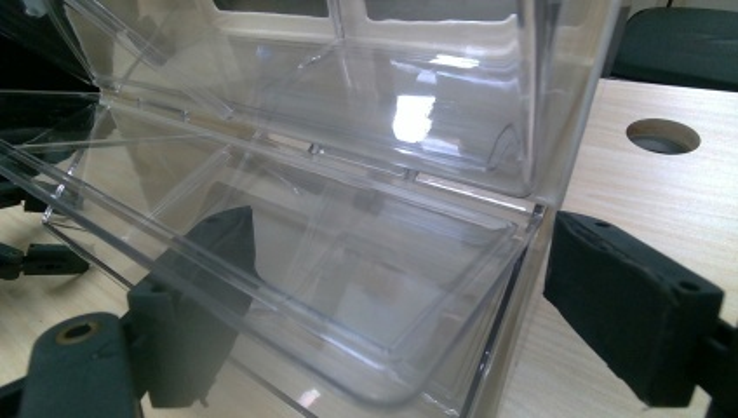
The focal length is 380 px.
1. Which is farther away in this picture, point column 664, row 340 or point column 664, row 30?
point column 664, row 30
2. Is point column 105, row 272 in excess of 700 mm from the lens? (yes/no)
no
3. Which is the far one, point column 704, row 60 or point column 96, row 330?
point column 704, row 60
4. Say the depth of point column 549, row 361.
201 mm
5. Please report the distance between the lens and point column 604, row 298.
78 mm
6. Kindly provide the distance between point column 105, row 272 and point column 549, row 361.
320 mm
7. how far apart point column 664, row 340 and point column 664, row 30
1245 mm
